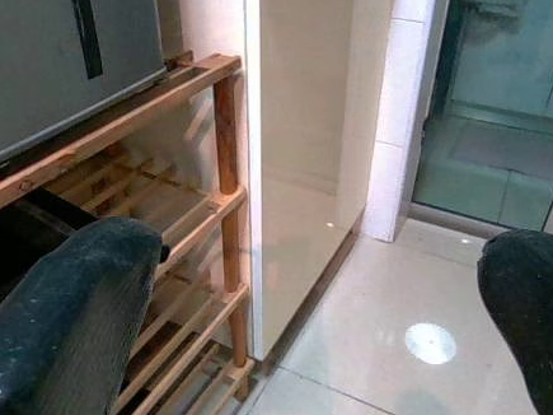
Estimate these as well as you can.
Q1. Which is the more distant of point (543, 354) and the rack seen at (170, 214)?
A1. rack seen at (170, 214)

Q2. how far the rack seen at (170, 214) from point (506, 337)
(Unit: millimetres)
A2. 643

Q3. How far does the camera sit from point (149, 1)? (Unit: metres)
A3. 0.463

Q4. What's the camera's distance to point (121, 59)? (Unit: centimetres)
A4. 44.5

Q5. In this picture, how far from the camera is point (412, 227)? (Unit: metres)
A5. 1.342

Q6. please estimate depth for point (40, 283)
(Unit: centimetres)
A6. 6.9

